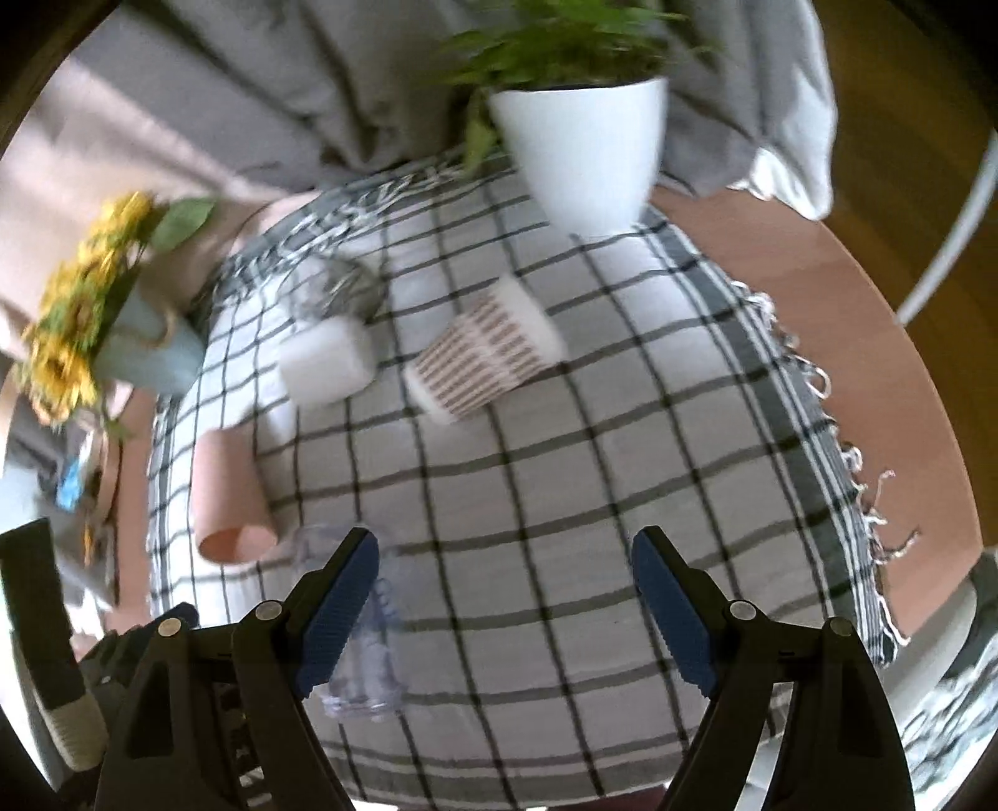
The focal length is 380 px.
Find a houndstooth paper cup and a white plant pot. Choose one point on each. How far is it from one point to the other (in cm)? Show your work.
Houndstooth paper cup: pixel (493, 347), depth ≈ 23.3 cm
White plant pot: pixel (587, 147), depth ≈ 22.5 cm
Difference across the image ≈ 17.2 cm
Depth difference = 23.3 - 22.5 = 0.8 cm
Distance = sqrt(difference across the image^2 + depth difference^2) = sqrt(17.2^2 + 0.8^2) = 17.2 cm
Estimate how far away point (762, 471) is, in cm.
21.8
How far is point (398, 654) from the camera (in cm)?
23.0
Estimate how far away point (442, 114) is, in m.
0.313
